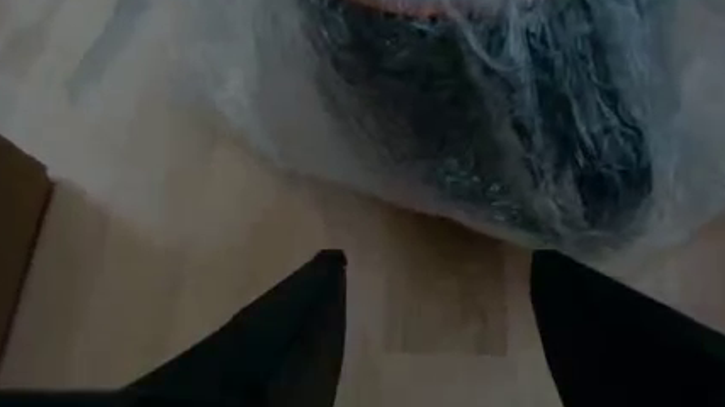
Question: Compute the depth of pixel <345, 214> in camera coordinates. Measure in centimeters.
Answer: ~22.7 centimeters

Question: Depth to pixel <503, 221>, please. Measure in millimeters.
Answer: ~166 millimeters

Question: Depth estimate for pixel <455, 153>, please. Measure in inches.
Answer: ~6.0 inches

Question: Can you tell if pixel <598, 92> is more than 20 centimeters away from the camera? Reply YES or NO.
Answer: NO

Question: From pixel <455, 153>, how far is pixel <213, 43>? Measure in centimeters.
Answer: ~19.0 centimeters

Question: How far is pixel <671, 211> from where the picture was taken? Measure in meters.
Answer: ~0.194 meters

